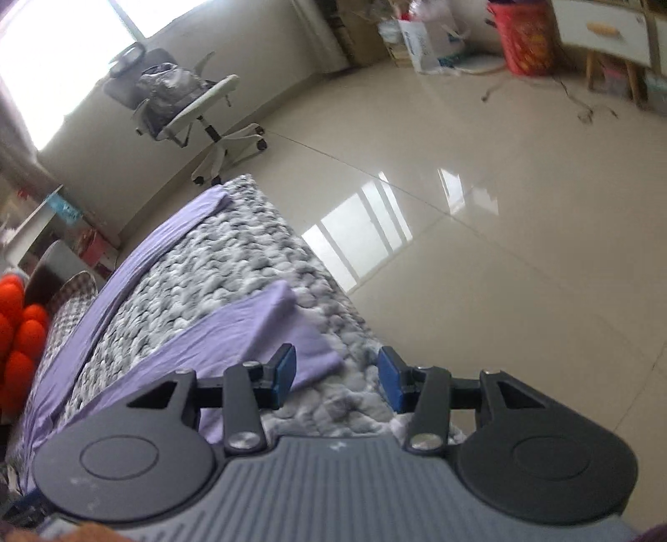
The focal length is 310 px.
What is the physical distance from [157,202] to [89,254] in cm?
67.5

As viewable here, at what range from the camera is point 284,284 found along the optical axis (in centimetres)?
23.1

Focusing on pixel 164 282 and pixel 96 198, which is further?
pixel 96 198

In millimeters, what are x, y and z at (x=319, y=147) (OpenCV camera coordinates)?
(-70, -585, 1314)

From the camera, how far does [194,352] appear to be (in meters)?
0.206

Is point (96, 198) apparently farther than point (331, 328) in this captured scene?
Yes

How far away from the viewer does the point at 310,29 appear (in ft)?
5.567

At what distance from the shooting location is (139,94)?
1.314 meters

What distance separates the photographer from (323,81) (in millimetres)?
2033

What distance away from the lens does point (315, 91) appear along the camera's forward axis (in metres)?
1.934

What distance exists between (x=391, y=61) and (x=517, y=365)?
2.069 metres

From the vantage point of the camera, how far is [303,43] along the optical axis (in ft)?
6.212

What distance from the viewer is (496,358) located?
0.485m

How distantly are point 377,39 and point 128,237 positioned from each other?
2383 millimetres

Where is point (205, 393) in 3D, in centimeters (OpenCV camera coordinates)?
(-3.9, 3.5, 8.4)

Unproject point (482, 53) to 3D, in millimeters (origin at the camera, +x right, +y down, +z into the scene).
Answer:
(802, -1213, 1216)

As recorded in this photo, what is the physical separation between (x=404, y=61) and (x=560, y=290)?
1.676m

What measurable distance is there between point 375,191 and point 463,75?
0.909 metres

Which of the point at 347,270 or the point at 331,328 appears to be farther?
the point at 347,270

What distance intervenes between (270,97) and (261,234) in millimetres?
2228

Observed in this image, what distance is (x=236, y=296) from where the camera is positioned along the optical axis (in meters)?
0.237

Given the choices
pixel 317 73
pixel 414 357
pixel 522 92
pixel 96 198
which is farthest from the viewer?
pixel 317 73

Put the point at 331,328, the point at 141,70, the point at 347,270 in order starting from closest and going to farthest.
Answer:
the point at 331,328, the point at 347,270, the point at 141,70
